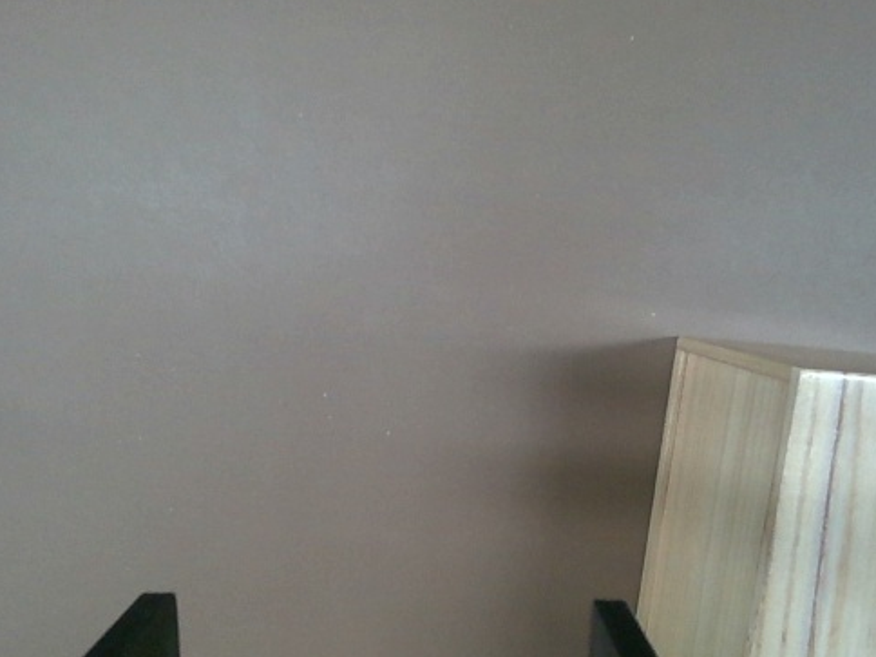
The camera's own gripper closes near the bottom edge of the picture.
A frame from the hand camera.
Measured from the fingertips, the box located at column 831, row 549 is 37.5 cm away.
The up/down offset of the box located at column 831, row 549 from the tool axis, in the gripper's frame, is 6.9 cm down.
